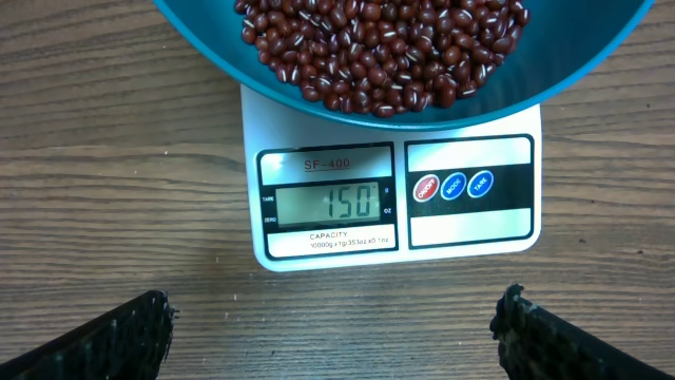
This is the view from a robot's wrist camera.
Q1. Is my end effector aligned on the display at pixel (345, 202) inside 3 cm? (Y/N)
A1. Y

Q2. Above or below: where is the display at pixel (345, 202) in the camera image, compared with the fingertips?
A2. In the camera image, the display at pixel (345, 202) is above the fingertips.

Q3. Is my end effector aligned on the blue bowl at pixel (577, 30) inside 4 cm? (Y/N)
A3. N

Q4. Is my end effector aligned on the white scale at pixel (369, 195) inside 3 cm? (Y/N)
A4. Y

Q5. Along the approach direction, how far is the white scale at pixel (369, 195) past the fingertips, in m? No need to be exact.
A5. Estimated 0.09 m.

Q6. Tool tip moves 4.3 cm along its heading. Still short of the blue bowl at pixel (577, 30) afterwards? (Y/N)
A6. Y

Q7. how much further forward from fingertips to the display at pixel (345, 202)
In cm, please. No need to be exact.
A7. 8 cm from the fingertips.

